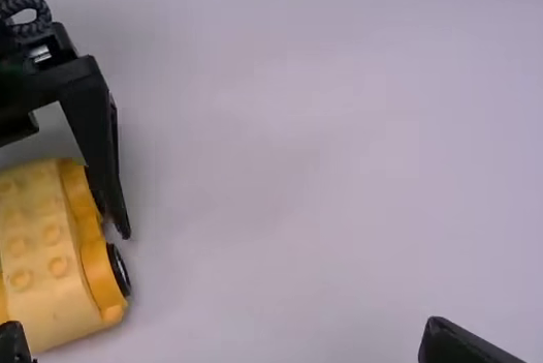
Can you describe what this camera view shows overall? The view shows a mostly empty, pale, plain surface. On the left, a yellow-orange toy with raised studs and black wheel-like parts is partly cut off by the edge of the photo, with a black gripper part next to it. Another black piece pokes in at the bottom right.
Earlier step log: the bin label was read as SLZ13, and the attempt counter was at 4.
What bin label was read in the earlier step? It was SLZ13.
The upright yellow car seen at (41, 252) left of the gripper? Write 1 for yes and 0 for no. 1
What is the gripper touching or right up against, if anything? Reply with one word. Toy
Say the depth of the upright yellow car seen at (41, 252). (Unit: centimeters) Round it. 18 cm.
